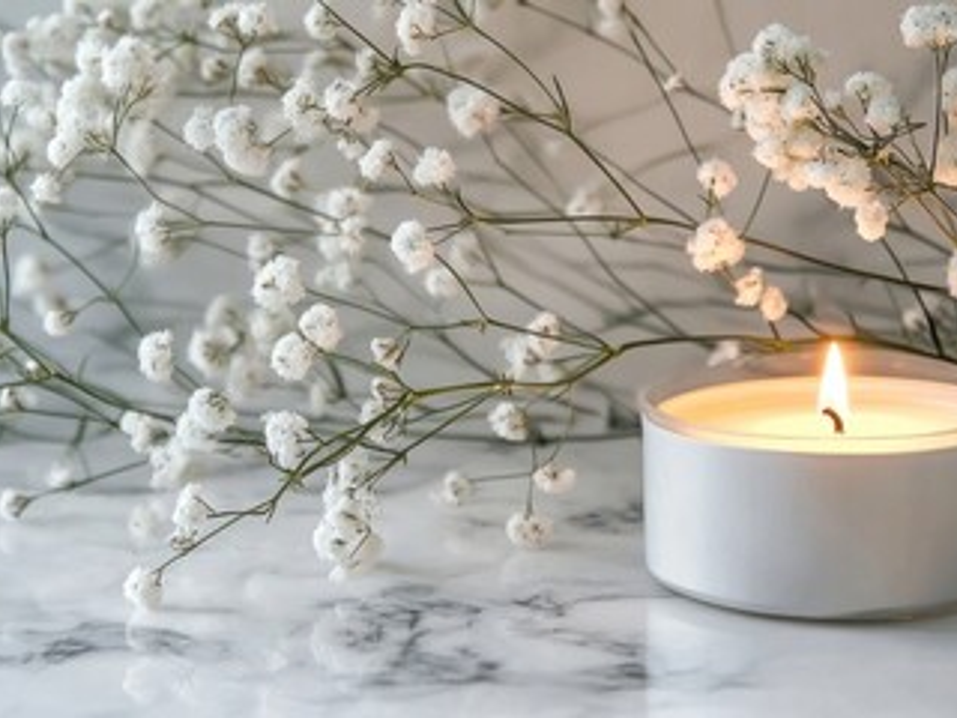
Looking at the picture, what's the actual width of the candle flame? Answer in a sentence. Side to side, the width of the candle flame is about 0.004 m.
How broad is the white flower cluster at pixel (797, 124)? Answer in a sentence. The physical width of the white flower cluster at pixel (797, 124) comes out to 0.019 m.
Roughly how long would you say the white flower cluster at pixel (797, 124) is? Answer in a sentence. In real life, the white flower cluster at pixel (797, 124) is about 0.031 m long.
